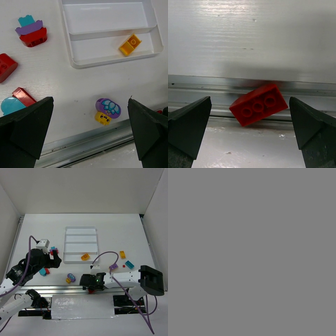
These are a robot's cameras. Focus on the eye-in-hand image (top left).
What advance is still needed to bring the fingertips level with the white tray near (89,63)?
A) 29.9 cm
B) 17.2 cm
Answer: B
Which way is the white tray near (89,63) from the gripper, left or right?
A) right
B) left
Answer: B
